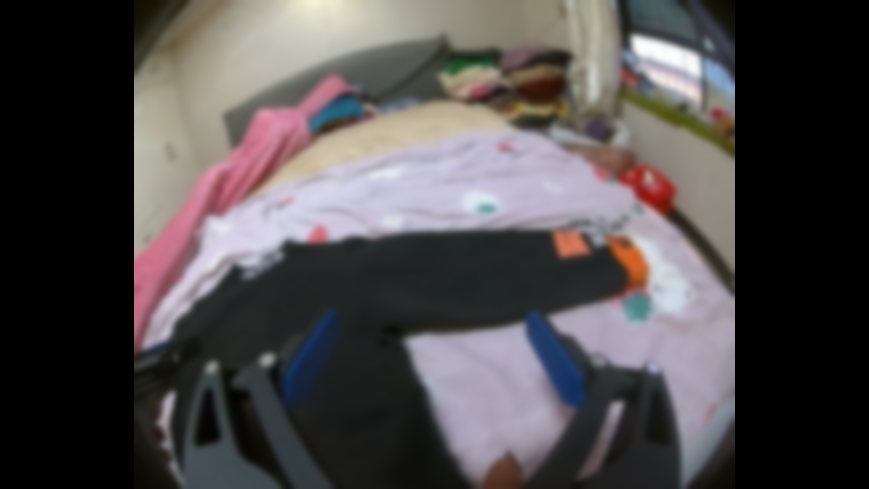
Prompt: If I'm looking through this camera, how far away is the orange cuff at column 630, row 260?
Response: about 20.7 cm

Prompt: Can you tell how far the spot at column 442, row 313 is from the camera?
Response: about 21.5 cm

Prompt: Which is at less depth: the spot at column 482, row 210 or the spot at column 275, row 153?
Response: the spot at column 482, row 210

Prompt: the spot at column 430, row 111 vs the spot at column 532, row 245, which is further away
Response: the spot at column 430, row 111

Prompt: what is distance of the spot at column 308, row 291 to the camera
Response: about 26.1 cm

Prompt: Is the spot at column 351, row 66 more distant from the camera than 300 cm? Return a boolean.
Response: false

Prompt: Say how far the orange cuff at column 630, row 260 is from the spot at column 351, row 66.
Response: about 209.6 cm

